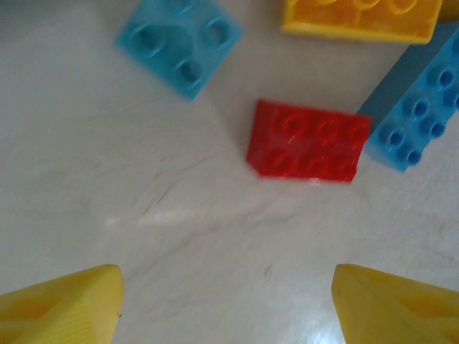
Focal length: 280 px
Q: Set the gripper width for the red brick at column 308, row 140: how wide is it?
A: 0.030 m.
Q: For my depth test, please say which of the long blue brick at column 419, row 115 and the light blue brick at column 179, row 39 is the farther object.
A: The long blue brick.
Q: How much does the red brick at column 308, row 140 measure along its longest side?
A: 0.050 m.
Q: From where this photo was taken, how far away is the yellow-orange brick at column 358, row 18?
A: 0.105 m.
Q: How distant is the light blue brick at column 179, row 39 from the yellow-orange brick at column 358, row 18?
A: 0.068 m.
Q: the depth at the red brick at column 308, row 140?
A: 0.118 m.
